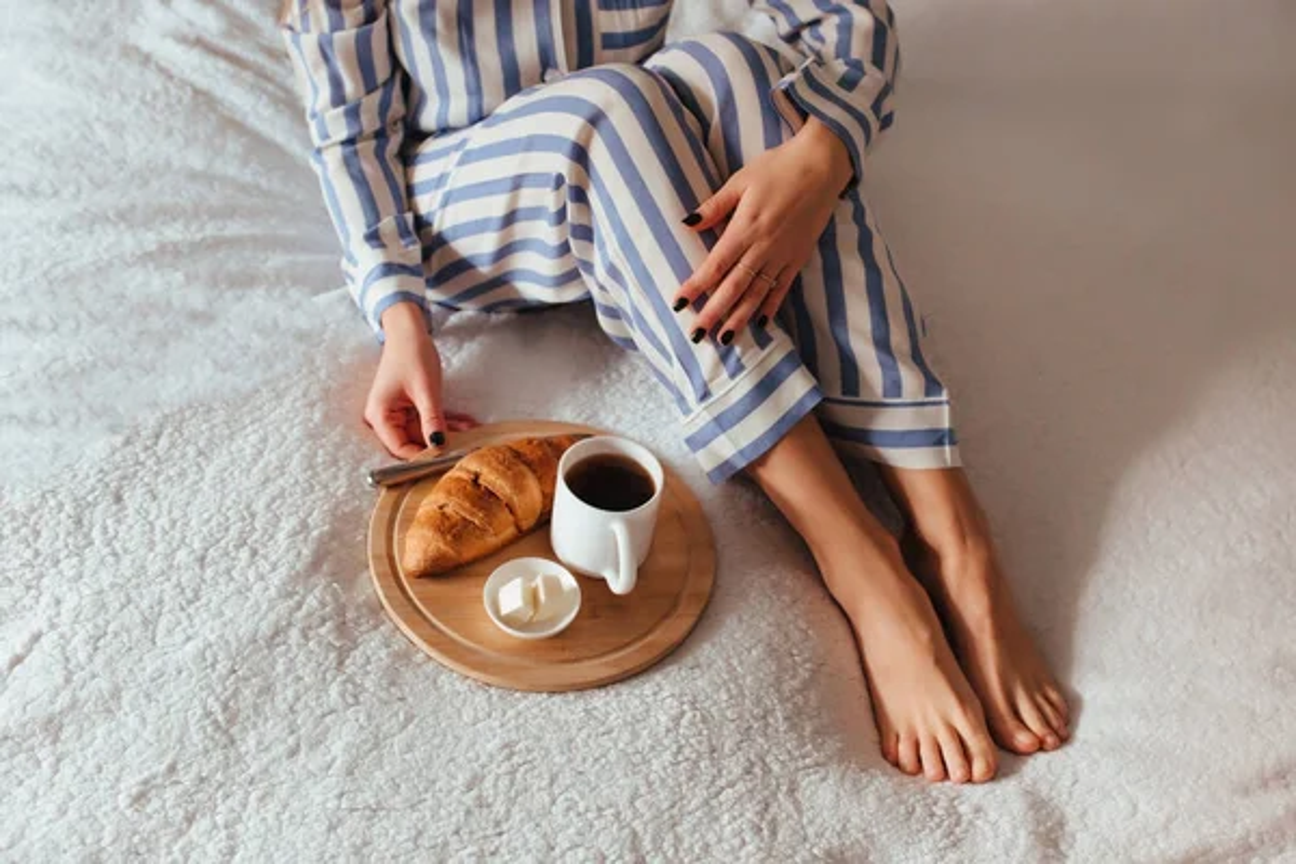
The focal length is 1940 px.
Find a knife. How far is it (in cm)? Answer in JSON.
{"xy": [424, 465], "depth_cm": 158.9}
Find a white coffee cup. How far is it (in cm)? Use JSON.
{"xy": [605, 528], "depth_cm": 146.2}
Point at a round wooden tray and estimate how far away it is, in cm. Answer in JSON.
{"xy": [599, 618], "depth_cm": 150.5}
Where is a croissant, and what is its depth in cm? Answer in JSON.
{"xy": [484, 504], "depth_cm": 152.0}
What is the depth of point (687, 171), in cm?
161.8
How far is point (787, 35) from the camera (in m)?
1.830
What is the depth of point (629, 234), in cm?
160.9
